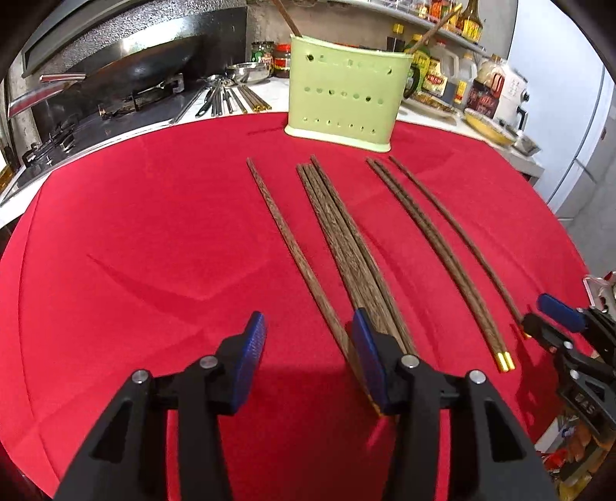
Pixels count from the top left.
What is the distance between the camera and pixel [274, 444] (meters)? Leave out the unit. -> 0.093
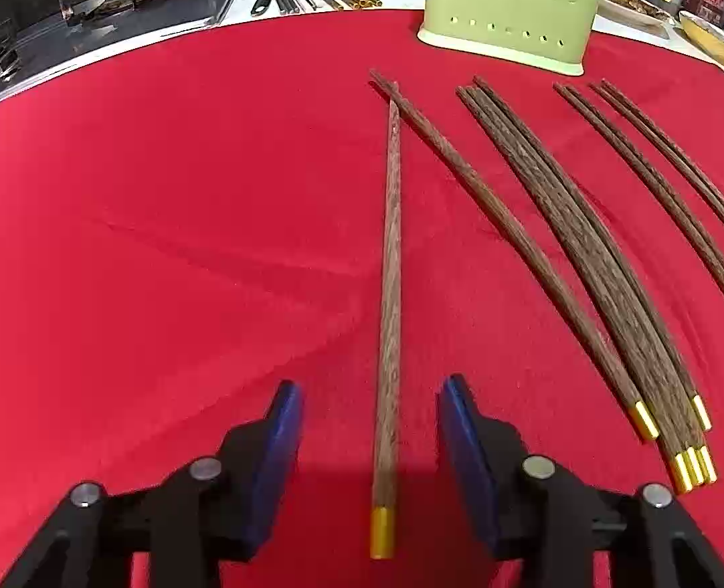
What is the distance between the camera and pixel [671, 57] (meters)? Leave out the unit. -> 0.342
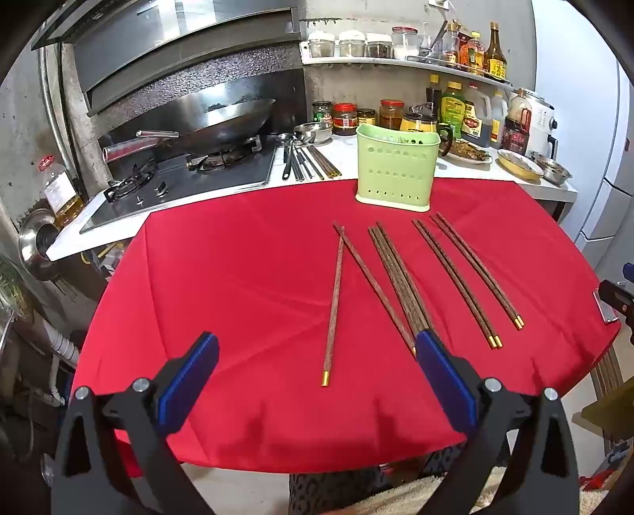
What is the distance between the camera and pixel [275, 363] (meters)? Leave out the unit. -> 0.245
